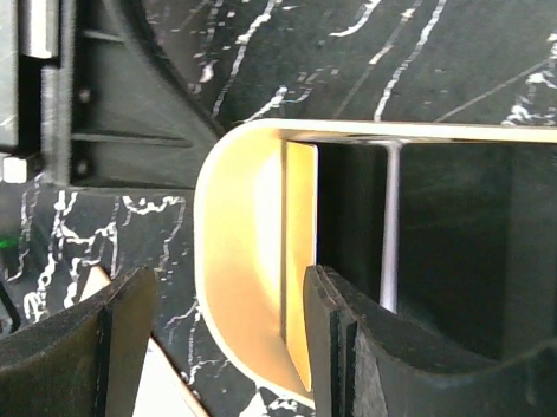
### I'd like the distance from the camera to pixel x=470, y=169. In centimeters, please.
14.1

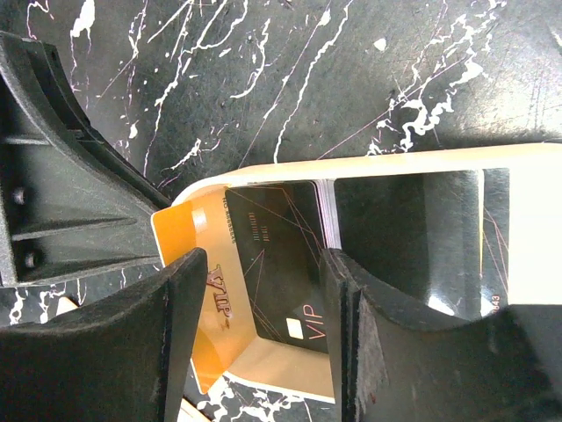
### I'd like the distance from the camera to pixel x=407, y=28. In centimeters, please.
13.7

